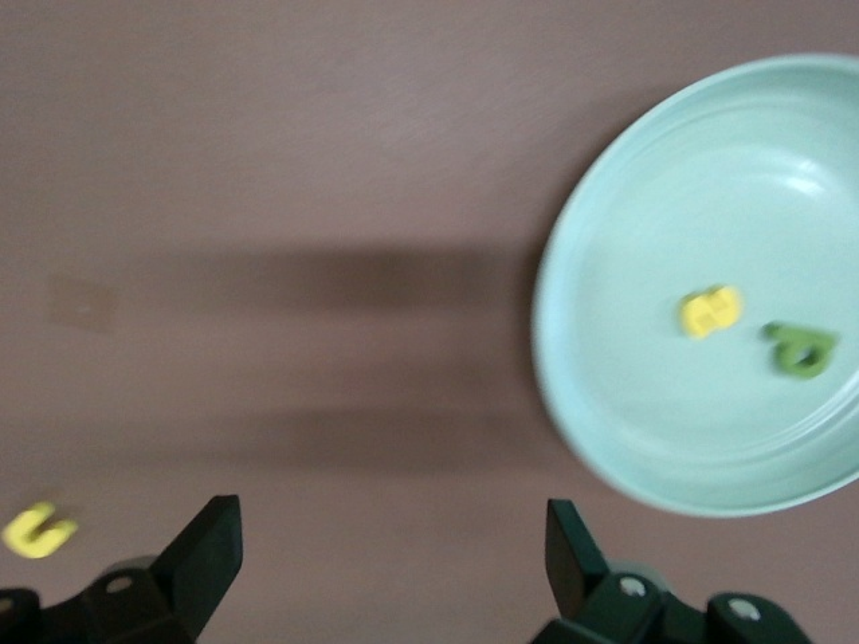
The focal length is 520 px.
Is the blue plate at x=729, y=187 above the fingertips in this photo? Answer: Yes.
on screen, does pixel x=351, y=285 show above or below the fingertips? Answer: In the photo, pixel x=351, y=285 is above the fingertips.
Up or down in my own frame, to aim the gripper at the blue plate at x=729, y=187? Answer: Go up.
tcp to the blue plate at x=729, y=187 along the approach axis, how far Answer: About 3.0in along the axis.
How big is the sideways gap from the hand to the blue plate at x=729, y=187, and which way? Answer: Probably 5.6in right.
